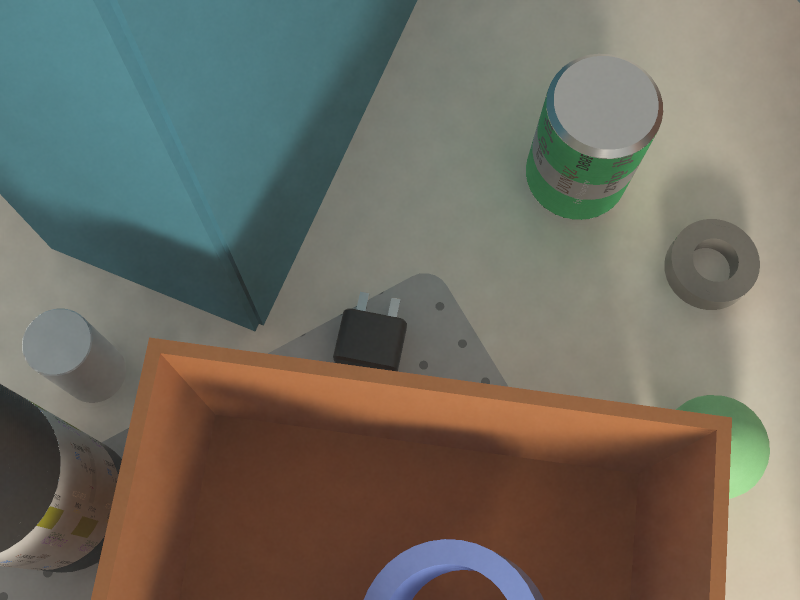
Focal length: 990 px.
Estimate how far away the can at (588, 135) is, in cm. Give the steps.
Actual size ≈ 7.0 cm
Edges: (541, 112), (640, 161)
Apparent size = √((640 − 541)² + (161 − 112)²) = 110 px
Distance from the camera = focal length × actual size ÷ apparent size = 990 × 7.0 ÷ 110 = 63.0 cm
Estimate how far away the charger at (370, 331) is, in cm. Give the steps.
Actual size ≈ 4.4 cm
Edges: (340, 325), (404, 338)
Apparent size = √((404 − 340)² + (338 − 325)²) = 65 px
Distance from the camera = focal length × actual size ÷ apparent size = 990 × 4.4 ÷ 65 = 67.0 cm
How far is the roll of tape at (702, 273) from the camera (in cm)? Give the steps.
Actual size ≈ 6.5 cm
Edges: (679, 297), (744, 232)
Apparent size = √((744 − 679)² + (297 − 232)²) = 92 px
Distance from the camera = focal length × actual size ÷ apparent size = 990 × 6.5 ÷ 92 = 69.9 cm
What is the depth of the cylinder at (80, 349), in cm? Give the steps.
Actual size ≈ 4.0 cm
Edges: (51, 380), (97, 332)
Apparent size = √((97 − 51)² + (380 − 332)²) = 66 px
Distance from the camera = focal length × actual size ÷ apparent size = 990 × 4.0 ÷ 66 = 60.0 cm
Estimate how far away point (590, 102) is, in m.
0.624
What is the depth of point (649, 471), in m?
0.629
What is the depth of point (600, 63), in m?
0.632
